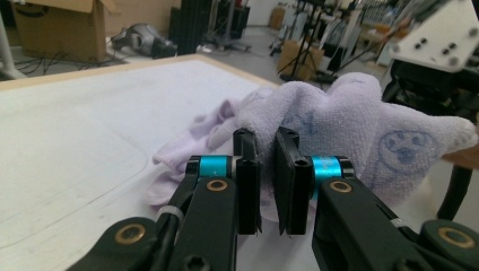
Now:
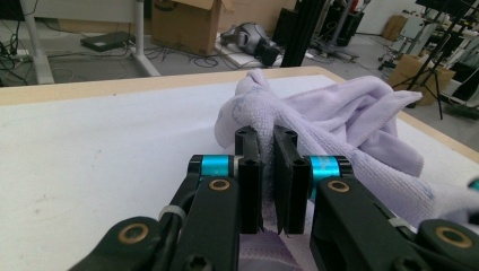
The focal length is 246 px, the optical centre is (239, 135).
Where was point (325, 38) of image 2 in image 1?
[220, 33]
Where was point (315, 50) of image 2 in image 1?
[213, 44]
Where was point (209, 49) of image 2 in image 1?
[100, 55]
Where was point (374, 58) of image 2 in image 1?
[265, 46]
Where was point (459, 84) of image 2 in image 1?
[329, 59]
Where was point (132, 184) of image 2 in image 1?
[7, 157]
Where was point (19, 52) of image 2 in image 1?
out of view
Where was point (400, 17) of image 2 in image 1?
[280, 9]
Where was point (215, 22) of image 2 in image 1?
[100, 25]
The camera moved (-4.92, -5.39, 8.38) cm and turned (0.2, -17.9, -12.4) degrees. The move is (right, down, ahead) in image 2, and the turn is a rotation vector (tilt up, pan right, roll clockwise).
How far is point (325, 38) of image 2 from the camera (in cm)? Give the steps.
Match in image 1: (220, 33)
Lens distortion: small
Corrected for the turn = (220, 33) rotated by (-0.2, 17.9, 12.4) degrees = (321, 37)
Parallax in x = 321 − 325 = -4 px, too small to triangulate
Depth by eye ≈ 344.5 cm
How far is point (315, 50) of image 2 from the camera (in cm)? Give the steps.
Match in image 1: (213, 44)
Lens distortion: small
Corrected for the turn = (213, 44) rotated by (-0.2, 17.9, 12.4) degrees = (311, 47)
Parallax in x = 311 − 315 = -4 px, too small to triangulate
Depth by eye ≈ 322.5 cm
